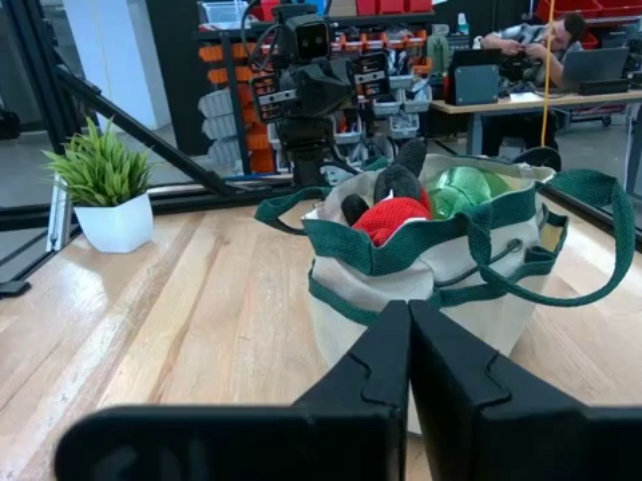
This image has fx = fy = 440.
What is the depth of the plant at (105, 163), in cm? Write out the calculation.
Actual span ~ 8.5 cm
Endpoints: (68, 191), (126, 148)
Span in the image = sqrt((126 - 68)**2 + (191 - 148)**2) = 72 px
Distance from the camera = focal length * actual span / span in the image = 440 * 8.5 / 72 = 51.9 cm
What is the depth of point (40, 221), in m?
0.698
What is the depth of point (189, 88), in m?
4.143
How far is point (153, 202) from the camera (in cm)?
71.7
